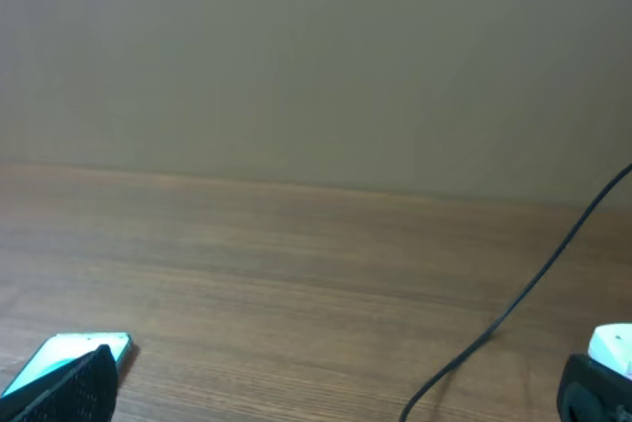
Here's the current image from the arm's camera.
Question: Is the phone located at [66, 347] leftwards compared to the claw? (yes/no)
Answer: Yes

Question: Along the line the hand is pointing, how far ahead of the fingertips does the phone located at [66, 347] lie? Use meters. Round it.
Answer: 0.20

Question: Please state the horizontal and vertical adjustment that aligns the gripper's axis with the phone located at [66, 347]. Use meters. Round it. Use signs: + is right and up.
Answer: -0.21, -0.17

